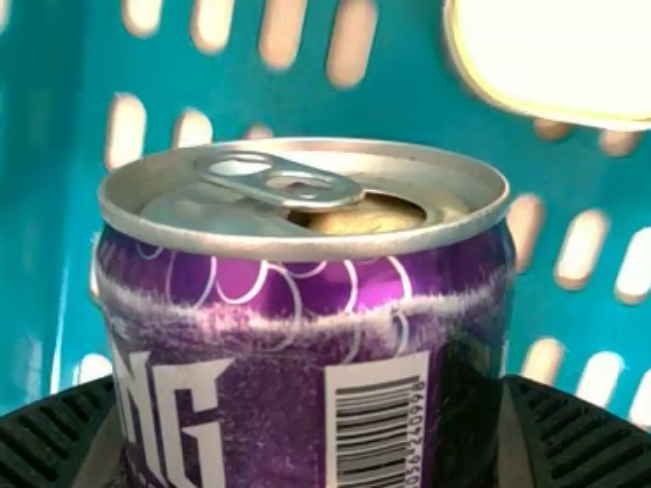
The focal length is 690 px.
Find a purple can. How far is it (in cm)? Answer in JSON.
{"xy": [286, 380], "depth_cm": 7.9}
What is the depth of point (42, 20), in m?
0.148
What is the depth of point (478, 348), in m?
0.089
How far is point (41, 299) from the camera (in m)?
0.180
